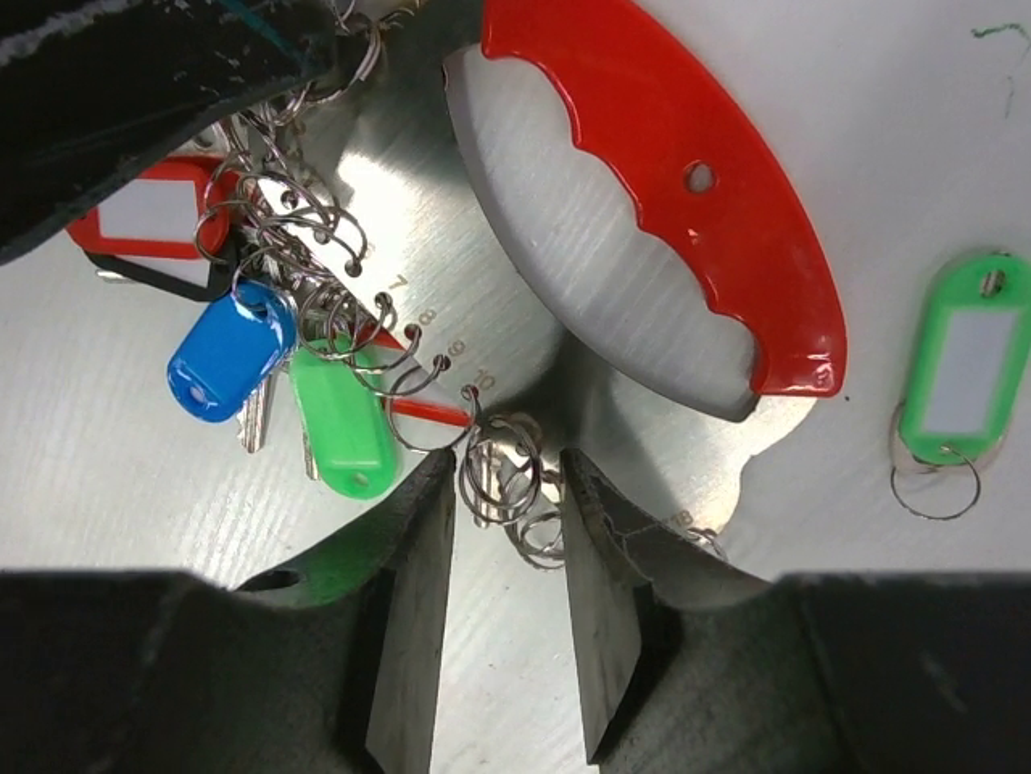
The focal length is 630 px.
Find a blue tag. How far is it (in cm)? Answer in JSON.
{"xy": [237, 342], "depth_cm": 15.4}
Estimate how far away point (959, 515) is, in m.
0.154
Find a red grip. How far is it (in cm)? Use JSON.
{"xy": [650, 112], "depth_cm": 12.6}
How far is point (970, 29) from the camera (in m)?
0.117
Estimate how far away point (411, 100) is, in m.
0.135
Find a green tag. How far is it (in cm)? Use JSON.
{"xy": [975, 334], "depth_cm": 13.4}
